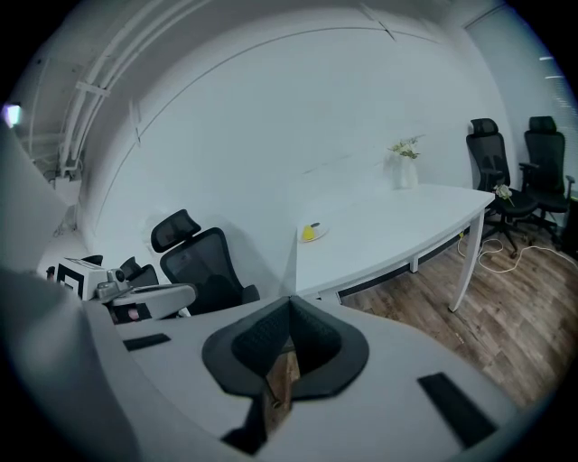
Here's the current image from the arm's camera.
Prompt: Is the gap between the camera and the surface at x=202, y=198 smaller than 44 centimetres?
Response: no

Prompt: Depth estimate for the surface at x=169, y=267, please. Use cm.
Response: roughly 80.8 centimetres

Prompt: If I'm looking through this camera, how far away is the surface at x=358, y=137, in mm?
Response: roughly 731 millimetres

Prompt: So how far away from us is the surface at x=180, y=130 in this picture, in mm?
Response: roughly 756 millimetres

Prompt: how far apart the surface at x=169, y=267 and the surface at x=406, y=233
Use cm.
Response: roughly 138.5 centimetres

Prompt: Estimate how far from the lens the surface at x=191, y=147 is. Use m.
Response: roughly 0.806 metres

